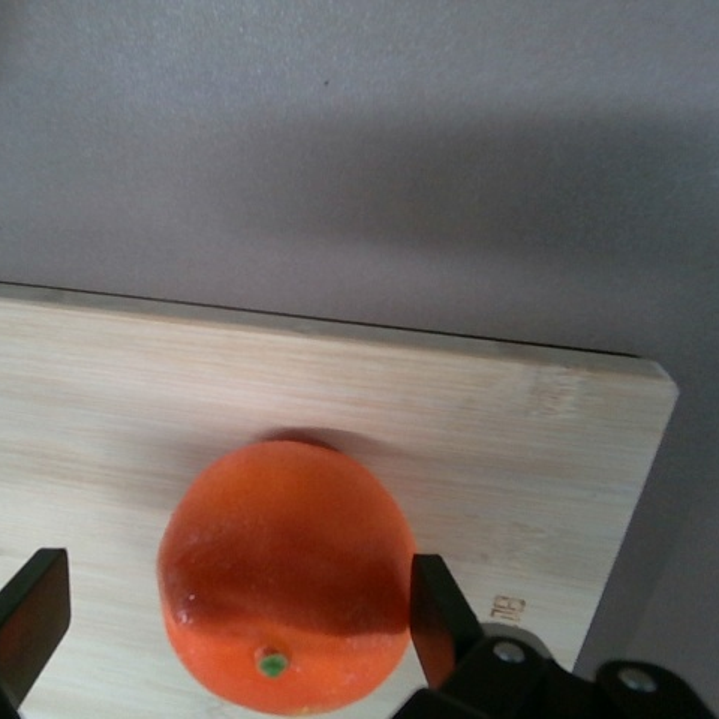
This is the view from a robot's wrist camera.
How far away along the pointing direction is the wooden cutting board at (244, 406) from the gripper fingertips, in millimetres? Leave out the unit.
23
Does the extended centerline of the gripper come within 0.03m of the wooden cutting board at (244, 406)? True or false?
False.
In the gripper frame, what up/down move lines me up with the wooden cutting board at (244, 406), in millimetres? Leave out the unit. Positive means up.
48
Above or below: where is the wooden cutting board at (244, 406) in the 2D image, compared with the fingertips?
Above.
